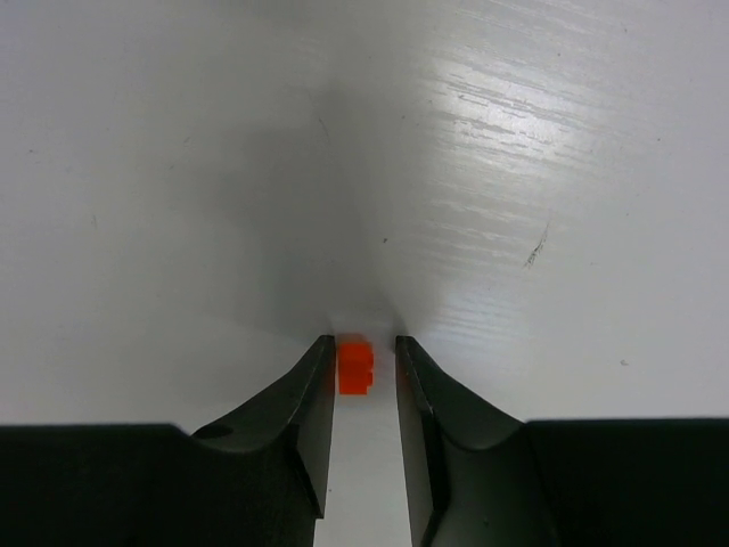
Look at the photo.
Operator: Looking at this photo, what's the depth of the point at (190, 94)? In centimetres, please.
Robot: Close to 11.3 cm.
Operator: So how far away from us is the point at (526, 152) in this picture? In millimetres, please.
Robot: Maybe 121 mm.
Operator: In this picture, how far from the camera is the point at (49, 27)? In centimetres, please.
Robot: It's about 10.6 cm away.
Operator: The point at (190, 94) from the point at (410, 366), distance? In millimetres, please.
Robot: Estimated: 89 mm.
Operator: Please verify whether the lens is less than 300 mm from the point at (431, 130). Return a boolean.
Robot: true
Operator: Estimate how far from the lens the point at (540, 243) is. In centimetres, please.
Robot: It's 13.3 cm away.
